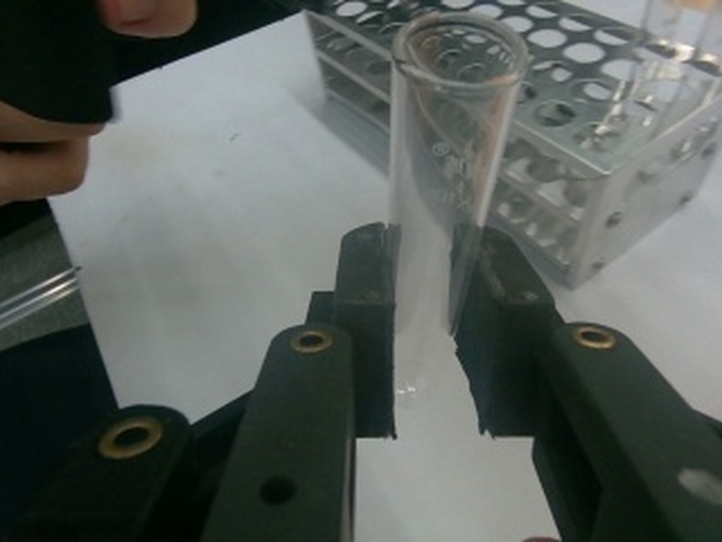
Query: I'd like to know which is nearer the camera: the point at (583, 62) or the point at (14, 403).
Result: The point at (583, 62)
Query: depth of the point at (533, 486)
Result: Approximately 0.184 m
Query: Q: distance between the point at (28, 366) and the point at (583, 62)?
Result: Approximately 0.357 m
